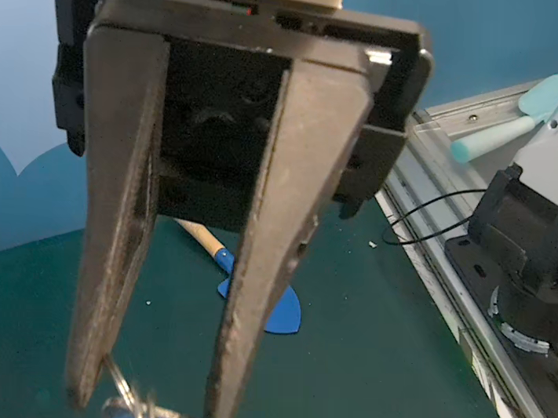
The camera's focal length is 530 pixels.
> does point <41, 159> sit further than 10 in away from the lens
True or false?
true
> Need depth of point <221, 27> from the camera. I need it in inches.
5.3 in
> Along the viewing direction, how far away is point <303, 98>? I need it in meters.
0.132 m
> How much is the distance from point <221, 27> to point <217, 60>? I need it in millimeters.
8 mm
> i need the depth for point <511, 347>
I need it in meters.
0.523 m
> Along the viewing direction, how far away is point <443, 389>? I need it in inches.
20.2 in
